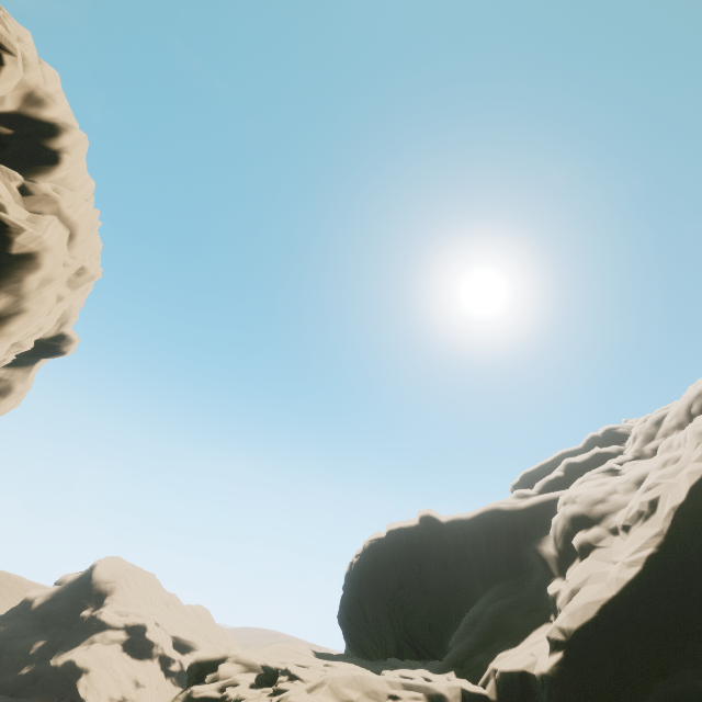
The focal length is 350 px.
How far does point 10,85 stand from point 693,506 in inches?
1702

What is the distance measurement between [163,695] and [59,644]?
813 inches

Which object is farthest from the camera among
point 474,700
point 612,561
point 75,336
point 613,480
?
point 75,336

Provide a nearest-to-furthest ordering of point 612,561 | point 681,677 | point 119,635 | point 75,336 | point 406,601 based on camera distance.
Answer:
point 681,677, point 612,561, point 406,601, point 75,336, point 119,635

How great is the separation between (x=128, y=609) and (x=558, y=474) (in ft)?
265

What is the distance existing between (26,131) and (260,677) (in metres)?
36.0

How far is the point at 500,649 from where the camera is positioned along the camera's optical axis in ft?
63.2

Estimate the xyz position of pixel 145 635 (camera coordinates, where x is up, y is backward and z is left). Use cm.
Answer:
(-5068, -6250, 3662)

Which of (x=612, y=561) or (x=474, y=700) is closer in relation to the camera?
(x=474, y=700)

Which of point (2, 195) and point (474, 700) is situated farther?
point (2, 195)

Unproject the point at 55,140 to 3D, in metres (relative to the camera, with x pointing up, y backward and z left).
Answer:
(14.27, -23.84, 20.08)

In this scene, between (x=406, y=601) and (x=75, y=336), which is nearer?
(x=406, y=601)

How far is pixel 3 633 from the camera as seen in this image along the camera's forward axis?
207 ft

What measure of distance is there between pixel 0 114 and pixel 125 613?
267 ft

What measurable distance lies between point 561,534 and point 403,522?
1762 centimetres

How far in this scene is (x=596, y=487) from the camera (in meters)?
26.0

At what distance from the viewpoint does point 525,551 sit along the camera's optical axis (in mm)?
28297

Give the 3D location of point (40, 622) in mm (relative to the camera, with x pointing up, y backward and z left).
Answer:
(-50950, -65875, 58361)

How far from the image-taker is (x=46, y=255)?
21828 millimetres

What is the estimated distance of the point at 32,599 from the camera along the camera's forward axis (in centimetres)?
7144

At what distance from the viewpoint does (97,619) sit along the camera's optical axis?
6394 cm

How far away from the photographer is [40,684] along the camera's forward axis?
5450 cm

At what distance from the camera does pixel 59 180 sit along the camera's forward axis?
25438 millimetres
